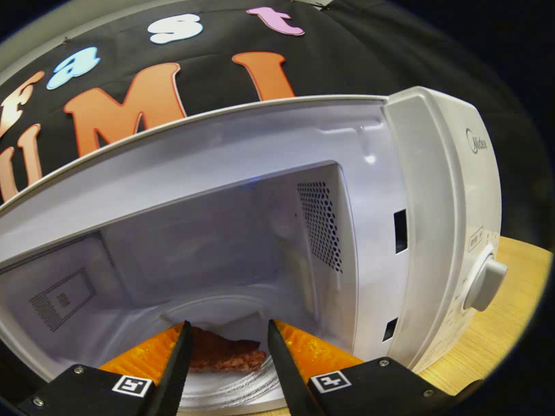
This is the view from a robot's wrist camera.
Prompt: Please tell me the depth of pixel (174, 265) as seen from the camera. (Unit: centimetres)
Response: 29.3 centimetres.

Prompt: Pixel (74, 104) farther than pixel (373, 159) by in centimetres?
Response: 24.6 centimetres.

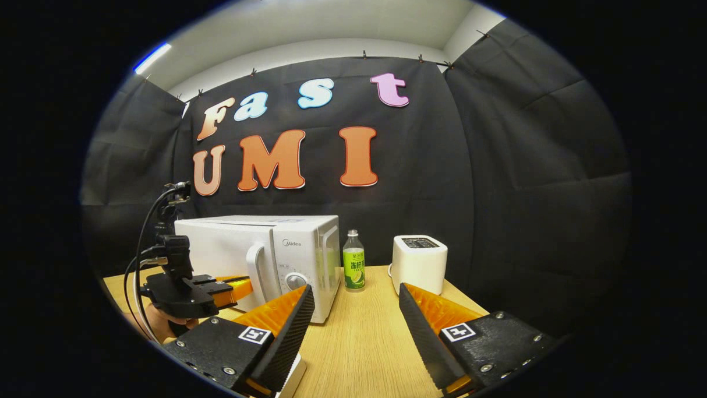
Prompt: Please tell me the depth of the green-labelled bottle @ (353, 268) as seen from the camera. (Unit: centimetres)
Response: 48.1 centimetres.

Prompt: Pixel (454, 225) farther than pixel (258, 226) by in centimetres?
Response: 41.0 centimetres.

